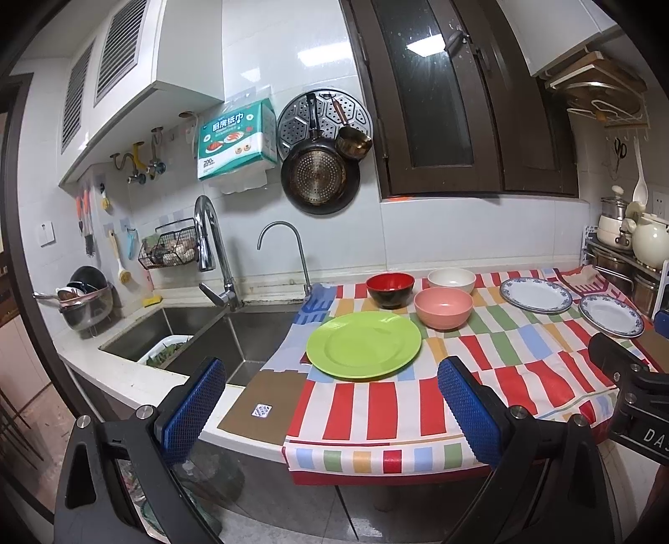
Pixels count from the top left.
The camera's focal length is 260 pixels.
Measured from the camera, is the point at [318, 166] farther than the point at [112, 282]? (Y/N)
N
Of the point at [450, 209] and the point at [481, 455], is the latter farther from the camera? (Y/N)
N
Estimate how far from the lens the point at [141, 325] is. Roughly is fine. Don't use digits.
eight hundred thirty-two millimetres
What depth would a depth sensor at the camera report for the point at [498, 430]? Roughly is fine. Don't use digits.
fifty-eight millimetres
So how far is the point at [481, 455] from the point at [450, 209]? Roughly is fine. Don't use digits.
seven hundred nine millimetres
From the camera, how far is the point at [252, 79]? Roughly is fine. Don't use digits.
six hundred eight millimetres
